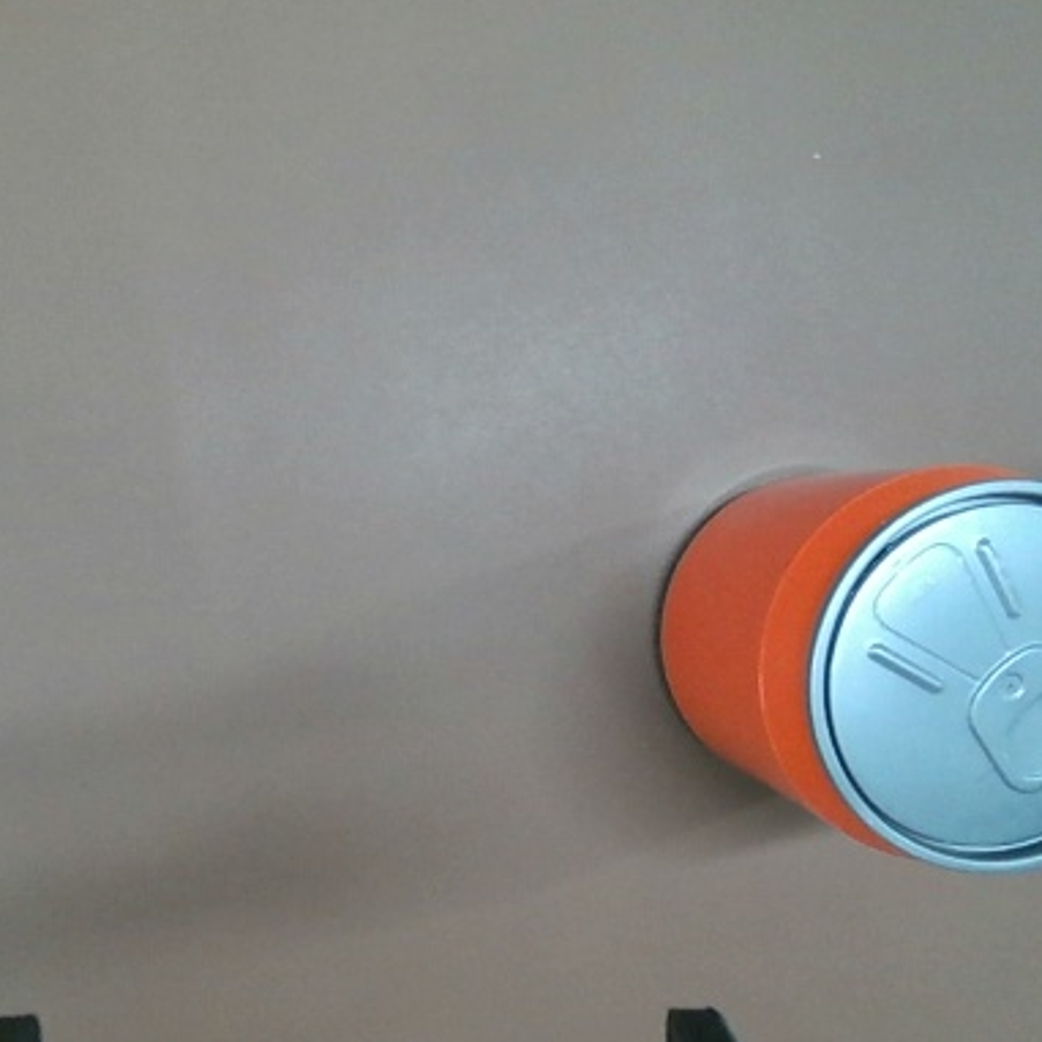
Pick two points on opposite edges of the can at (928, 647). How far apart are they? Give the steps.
Actual size ≈ 16.6 cm
Endpoints: (928, 470), (928, 860)
Size in pixels = 860 - 470 = 390 px
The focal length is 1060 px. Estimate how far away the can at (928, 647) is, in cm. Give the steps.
Distance = focal length × actual size / size in pixels = 1060 × 16.6 / 390 = 45.1 cm
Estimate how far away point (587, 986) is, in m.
0.660
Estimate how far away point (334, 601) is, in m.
0.623
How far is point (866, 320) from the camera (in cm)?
61.7
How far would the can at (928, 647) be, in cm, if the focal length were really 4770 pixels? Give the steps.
Distance = focal length × actual size / size in pixels = 4770 × 16.6 / 390 = 203.0 cm
